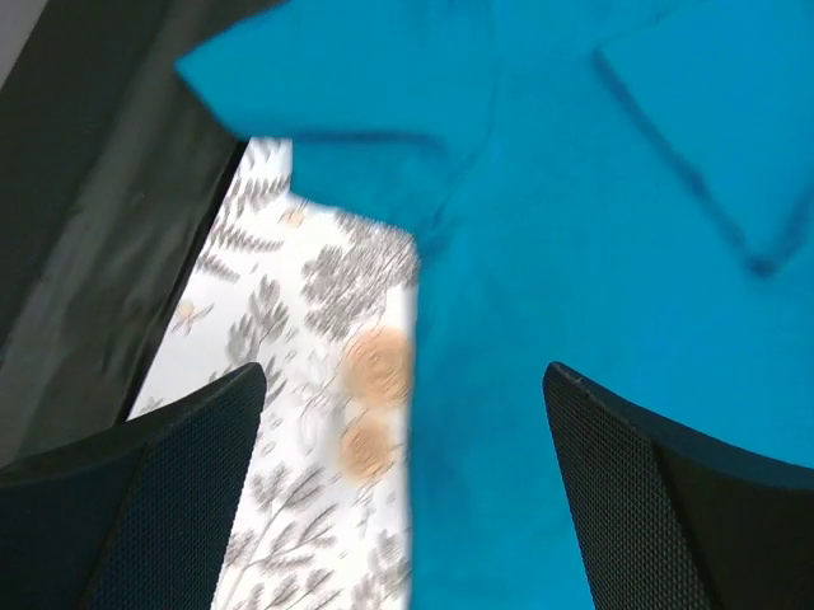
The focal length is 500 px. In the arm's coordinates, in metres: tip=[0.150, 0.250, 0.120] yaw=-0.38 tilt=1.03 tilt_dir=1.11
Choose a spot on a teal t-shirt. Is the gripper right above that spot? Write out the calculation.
Teal t-shirt: at (473, 123)
Spot straight below the gripper: (375, 380)
Offset right in the picture ≈ 0.052 m
Offset up in the picture ≈ 0.144 m
Picture right, in the arm's axes = (cos(yaw), sin(yaw)) = (cos(-0.38), sin(-0.38)) = (0.929, -0.371)
Picture up, in the arm's axes = (-sin(yaw), cos(yaw)) = (0.371, 0.929)
Move = offset right × picture right + offset up × picture up = 0.052 × (0.929, -0.371) + 0.144 × (0.371, 0.929) = (0.102, 0.114) m
Goal = tip + move = (0.150, 0.250) + (0.102, 0.114) = (0.252, 0.364) m
Distance to move = √(0.102² + 0.114²) = 0.153 m
Lined up (within 0.02 m)? 0.153 ≥ 0.02, so no
